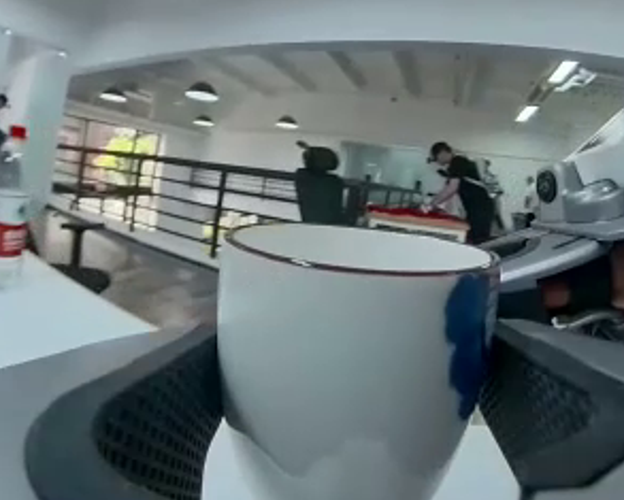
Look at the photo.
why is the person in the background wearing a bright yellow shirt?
the person's shirt is actually black, not bright yellow.
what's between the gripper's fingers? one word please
cup
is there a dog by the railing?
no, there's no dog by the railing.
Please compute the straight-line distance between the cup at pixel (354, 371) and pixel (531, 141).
approximately 5.84 m
